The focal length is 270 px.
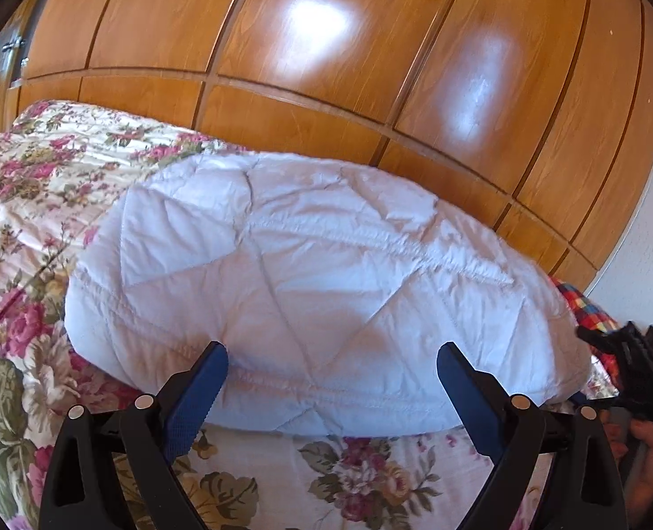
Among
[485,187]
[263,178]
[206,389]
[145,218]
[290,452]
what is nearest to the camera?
[206,389]

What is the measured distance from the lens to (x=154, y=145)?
37.3cm

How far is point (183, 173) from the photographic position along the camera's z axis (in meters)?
0.19

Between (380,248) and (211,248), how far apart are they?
10.0cm

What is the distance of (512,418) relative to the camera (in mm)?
58

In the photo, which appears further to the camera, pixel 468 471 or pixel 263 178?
pixel 263 178

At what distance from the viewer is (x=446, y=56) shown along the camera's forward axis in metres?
0.41

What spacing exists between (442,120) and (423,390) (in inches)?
22.22

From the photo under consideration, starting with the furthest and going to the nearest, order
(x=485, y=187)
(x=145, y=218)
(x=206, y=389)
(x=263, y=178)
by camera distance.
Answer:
(x=485, y=187) → (x=263, y=178) → (x=145, y=218) → (x=206, y=389)

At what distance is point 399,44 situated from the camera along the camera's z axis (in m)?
0.40

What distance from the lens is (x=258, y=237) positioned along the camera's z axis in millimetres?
156

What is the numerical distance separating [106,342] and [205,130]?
0.54 m

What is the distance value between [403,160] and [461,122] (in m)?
0.17

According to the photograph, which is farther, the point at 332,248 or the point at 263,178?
the point at 263,178

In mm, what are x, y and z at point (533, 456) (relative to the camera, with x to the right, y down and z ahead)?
(51, 47, 40)

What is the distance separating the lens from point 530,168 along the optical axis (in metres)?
0.55

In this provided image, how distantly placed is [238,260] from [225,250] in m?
0.01

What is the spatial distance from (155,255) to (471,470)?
0.23 metres

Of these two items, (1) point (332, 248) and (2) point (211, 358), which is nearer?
(2) point (211, 358)

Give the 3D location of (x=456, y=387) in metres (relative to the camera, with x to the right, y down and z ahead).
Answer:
(0.049, 0.047, 0.089)

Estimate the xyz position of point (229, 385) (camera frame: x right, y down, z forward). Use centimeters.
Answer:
(-4.3, 5.3, 10.8)

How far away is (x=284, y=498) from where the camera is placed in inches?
3.60

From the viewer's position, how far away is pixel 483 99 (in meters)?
0.46
